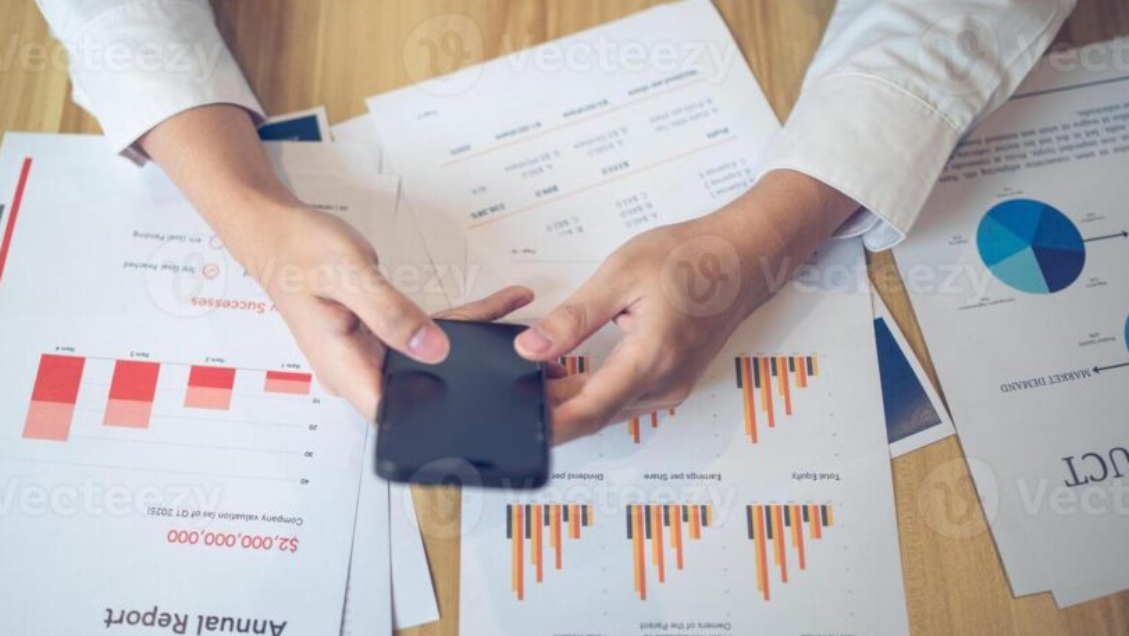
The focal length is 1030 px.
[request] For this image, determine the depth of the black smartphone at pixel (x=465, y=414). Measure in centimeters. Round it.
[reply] 46
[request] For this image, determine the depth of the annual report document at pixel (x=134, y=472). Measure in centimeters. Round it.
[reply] 51
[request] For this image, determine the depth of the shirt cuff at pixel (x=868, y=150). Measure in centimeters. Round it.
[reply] 54
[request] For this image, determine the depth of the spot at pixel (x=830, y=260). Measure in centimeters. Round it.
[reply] 56
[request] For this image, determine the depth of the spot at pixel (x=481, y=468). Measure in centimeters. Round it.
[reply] 45
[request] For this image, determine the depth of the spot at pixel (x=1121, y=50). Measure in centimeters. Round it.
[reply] 61
